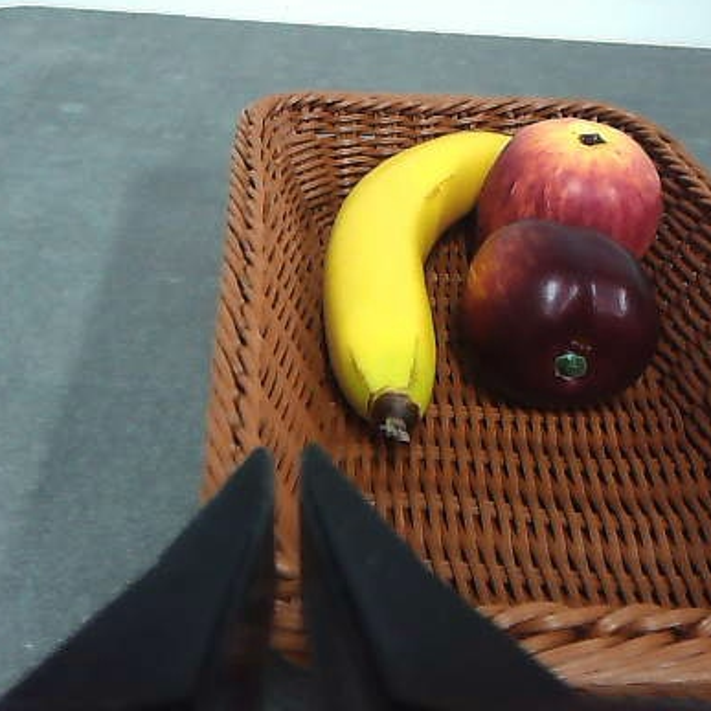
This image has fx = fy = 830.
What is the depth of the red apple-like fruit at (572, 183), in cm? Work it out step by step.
Real size ~ 6.4 cm
Edge pixels: (489, 173), (660, 194)
Apparent size = sqrt((660 - 489)**2 + (194 - 173)**2) = 172 px
Distance from the camera = focal length * real size / apparent size = 830 * 6.4 / 172 = 30.9 cm
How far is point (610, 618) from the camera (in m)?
0.168
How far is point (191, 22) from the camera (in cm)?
68.9
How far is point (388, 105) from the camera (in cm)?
39.1
